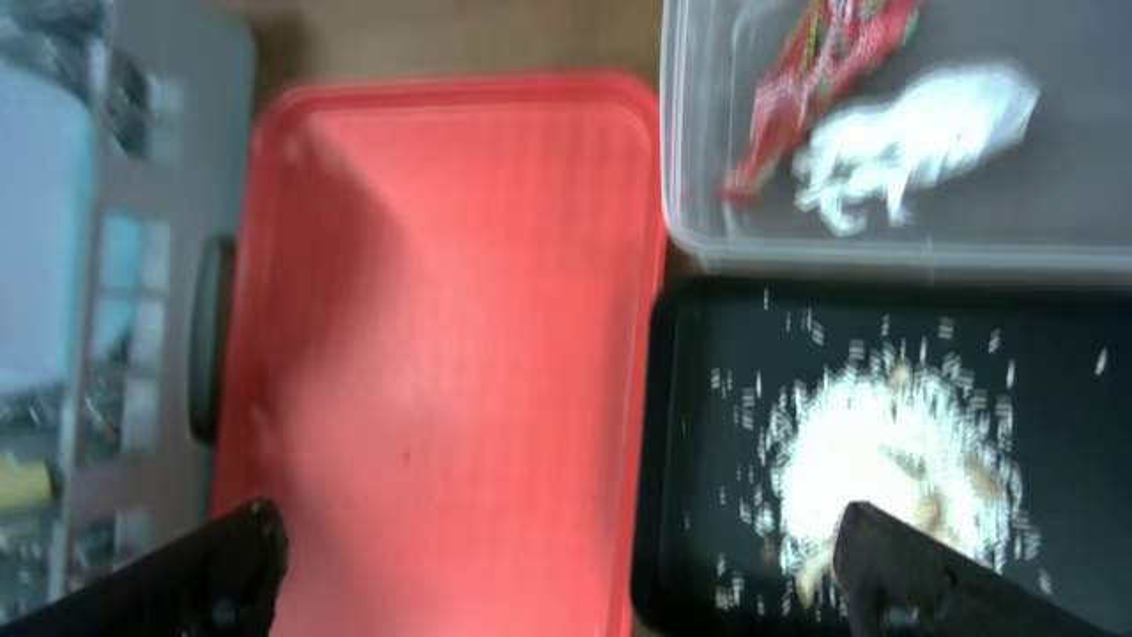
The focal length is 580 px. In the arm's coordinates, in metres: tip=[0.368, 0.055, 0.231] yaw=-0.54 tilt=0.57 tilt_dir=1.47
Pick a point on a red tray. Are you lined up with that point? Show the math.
Red tray: pixel (450, 271)
Spot straight below the gripper: (672, 414)
Error right in the image ≈ -0.140 m
Error up in the image ≈ 0.086 m
Image right, in the arm's axes = (cos(yaw), sin(yaw)) = (cos(-0.54), sin(-0.54)) = (0.858, -0.514)
Image up, in the arm's axes = (-sin(yaw), cos(yaw)) = (0.514, 0.858)
Move = error right · image right + error up · image up = -0.140 · (0.858, -0.514) + 0.086 · (0.514, 0.858) = (-0.076, 0.146) m
Goal = tip + move = (0.368, 0.055) + (-0.076, 0.146) = (0.292, 0.201) m
Distance to move = √((-0.076)² + 0.146²) = 0.165 m
Lined up (within 0.02 m)? 0.165 ≥ 0.02, so no
